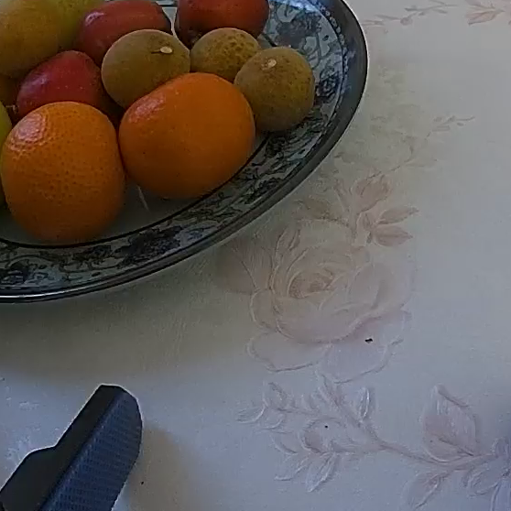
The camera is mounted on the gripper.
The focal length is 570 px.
The real-world distance between the orange seen at (189, 134) and the red apple seen at (67, 76) is approximately 2.0 in.
Side to side, the width of the orange seen at (189, 134) is about 1.4 in.
The range from the camera to the orange seen at (189, 134) is 5.2 in.
The distance between the lens and the red apple seen at (67, 76) is 5.8 in.
